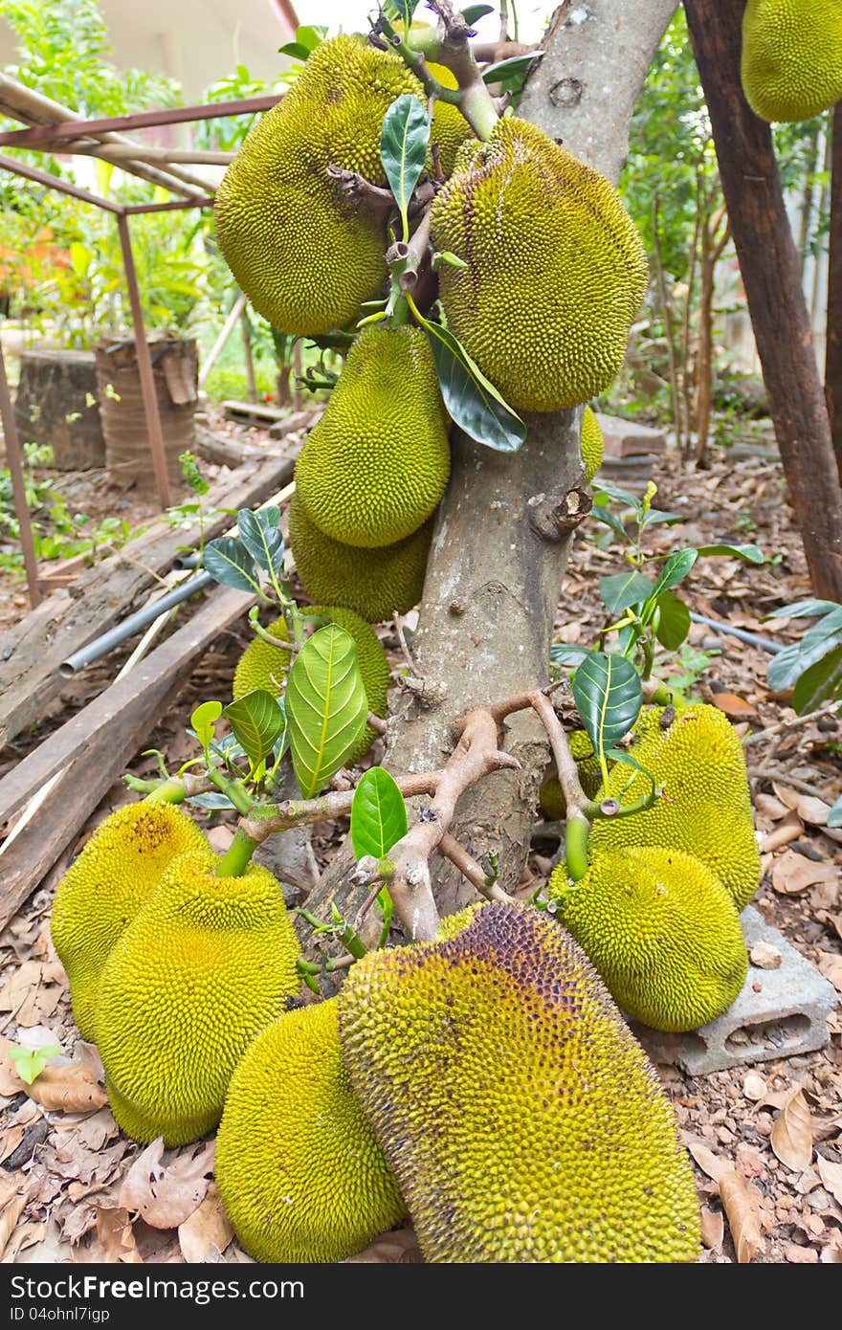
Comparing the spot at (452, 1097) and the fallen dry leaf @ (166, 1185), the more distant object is the fallen dry leaf @ (166, 1185).
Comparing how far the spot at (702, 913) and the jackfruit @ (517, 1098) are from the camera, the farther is the spot at (702, 913).
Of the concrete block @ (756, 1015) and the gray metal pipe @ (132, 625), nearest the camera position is the concrete block.
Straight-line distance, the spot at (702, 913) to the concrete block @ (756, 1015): 0.7 ft.
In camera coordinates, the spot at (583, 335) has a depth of 4.3 ft.
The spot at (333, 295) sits 4.9 ft from the camera.
